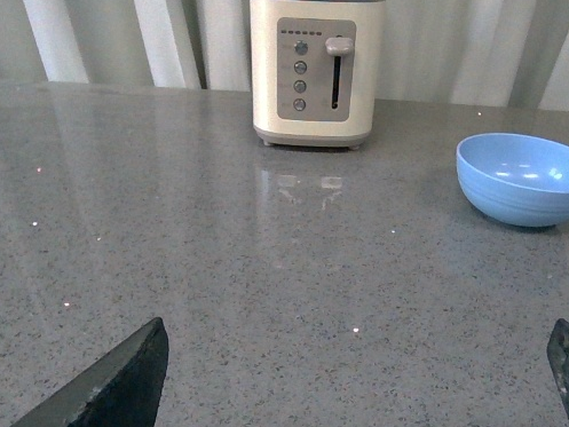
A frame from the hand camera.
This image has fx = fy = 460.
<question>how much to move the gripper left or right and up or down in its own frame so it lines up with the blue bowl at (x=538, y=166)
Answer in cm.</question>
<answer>22.9 cm to the right and 10.2 cm down</answer>
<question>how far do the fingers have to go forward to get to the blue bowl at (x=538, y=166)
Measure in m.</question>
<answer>0.371 m</answer>
